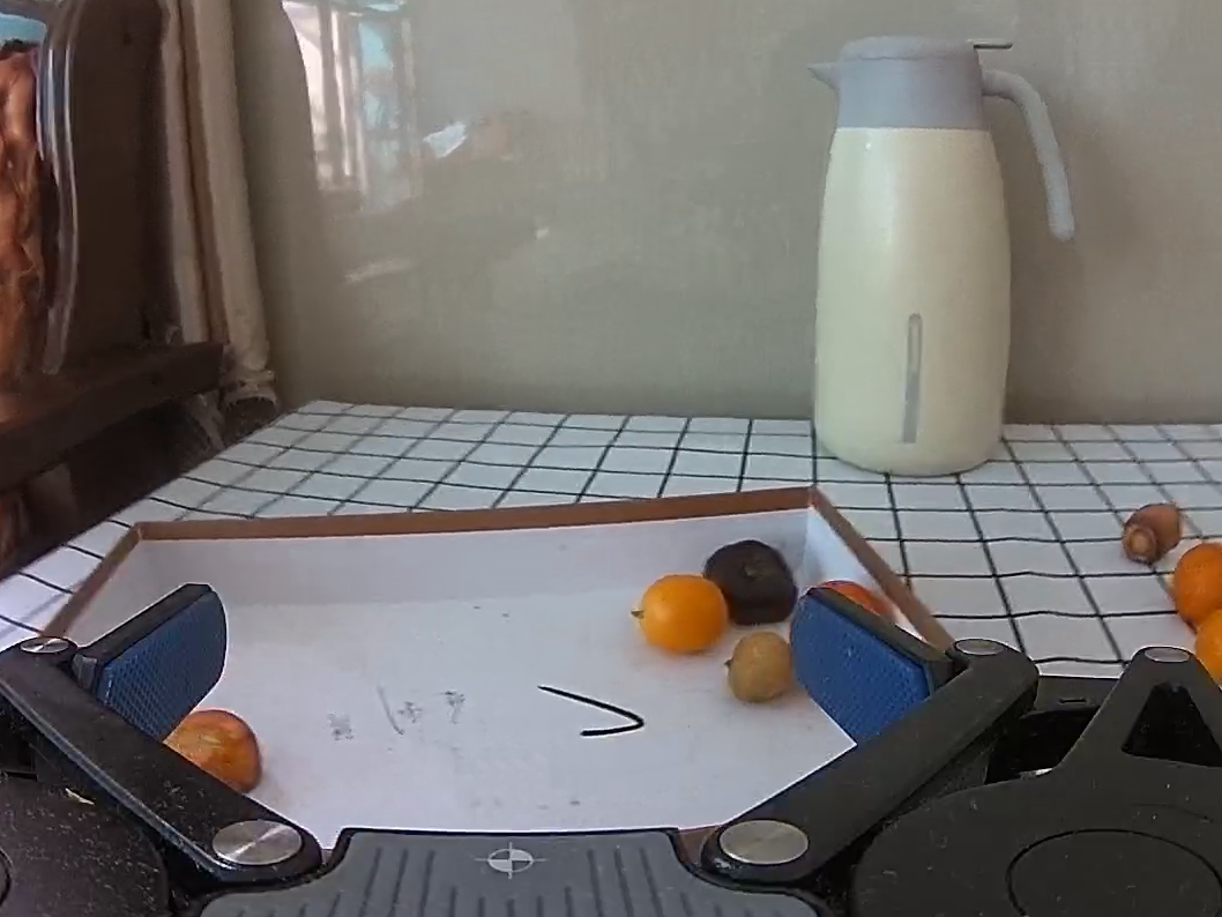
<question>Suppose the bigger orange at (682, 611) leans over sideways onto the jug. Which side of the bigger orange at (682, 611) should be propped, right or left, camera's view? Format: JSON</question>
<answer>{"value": "right"}</answer>
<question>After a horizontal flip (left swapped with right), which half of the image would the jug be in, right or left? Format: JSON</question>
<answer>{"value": "left"}</answer>
